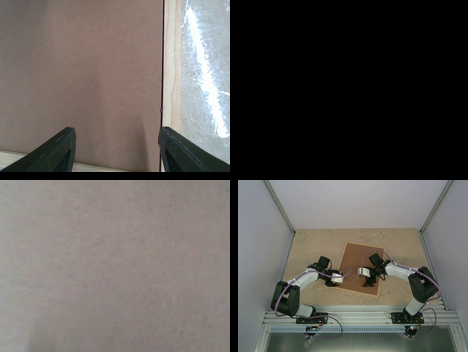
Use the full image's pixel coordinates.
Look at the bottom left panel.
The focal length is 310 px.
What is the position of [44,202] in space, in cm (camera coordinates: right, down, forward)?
(-3.4, -3.1, 15.0)

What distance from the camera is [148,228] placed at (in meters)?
0.148

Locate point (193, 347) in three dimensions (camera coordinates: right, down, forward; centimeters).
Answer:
(3.4, 3.6, 13.7)

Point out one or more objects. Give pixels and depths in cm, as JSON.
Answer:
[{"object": "panel", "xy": [166, 242], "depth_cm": 14.6}]

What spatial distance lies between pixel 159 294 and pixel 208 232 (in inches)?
1.47

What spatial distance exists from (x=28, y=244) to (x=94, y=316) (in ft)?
0.151

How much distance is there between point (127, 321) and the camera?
0.453 ft

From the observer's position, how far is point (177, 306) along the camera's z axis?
0.462ft

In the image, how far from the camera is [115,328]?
0.450 ft

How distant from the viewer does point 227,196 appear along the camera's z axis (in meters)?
0.152

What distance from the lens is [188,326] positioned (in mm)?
139

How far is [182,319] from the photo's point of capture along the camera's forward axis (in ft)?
0.458

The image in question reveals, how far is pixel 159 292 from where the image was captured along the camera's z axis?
0.142 metres

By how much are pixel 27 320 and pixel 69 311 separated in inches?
0.77
